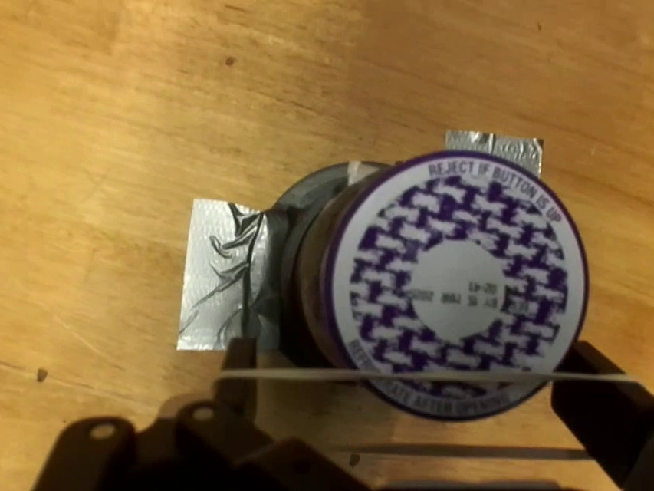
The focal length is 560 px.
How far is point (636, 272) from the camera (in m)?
0.274
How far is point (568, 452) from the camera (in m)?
0.276
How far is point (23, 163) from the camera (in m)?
0.251
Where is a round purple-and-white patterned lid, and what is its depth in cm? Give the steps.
Position in the image: (457, 275)
Edge pixels: (325, 262), (585, 261)
Size in the image = √((585 − 325)² + (262 − 261)²) = 260 px
Actual size ≈ 6.1 cm
Distance = focal length × actual size ÷ size in the image = 560 × 6.1 ÷ 260 = 13.1 cm
